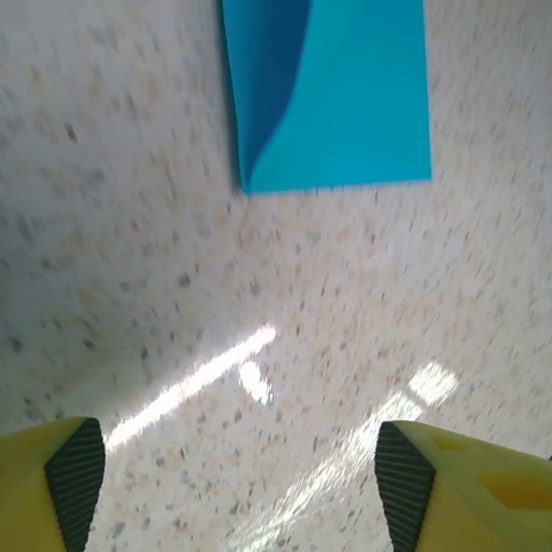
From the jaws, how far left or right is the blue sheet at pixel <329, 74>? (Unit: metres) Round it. 0.03 metres to the right.
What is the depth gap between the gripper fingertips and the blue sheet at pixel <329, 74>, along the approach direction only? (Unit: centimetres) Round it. ~10 centimetres.
